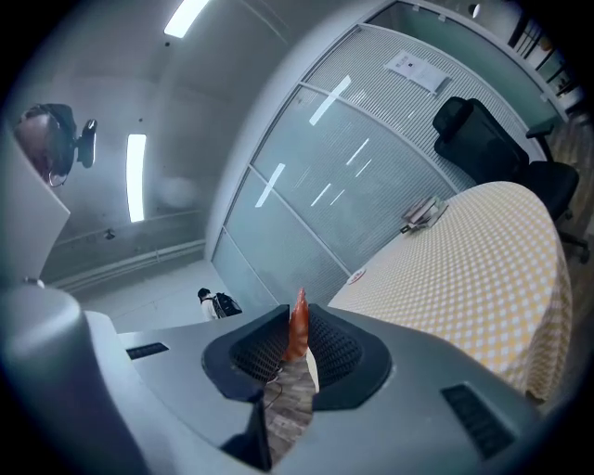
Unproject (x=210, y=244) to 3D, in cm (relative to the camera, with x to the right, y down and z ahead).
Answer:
(-173.5, 17.4, 252.8)

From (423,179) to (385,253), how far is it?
0.633 meters

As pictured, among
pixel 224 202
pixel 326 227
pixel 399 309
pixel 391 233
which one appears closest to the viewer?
pixel 399 309

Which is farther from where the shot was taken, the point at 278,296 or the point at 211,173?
the point at 211,173

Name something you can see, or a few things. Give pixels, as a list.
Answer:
- small orange shrimp [298, 320]

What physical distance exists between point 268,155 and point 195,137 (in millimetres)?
1738

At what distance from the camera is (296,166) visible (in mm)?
1286

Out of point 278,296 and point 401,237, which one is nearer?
point 401,237

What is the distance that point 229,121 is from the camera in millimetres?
1651

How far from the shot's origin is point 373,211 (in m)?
1.018

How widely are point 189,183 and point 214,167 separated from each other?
0.822m

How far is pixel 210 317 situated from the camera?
1634 millimetres

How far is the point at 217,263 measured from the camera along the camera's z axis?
2.523 meters

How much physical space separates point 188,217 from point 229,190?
1.490 m

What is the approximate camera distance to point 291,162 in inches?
51.23

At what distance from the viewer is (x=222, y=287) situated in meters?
2.501

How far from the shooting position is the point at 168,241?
2.466m

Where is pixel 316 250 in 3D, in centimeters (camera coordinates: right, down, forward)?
(18.3, 14.1, 136.1)
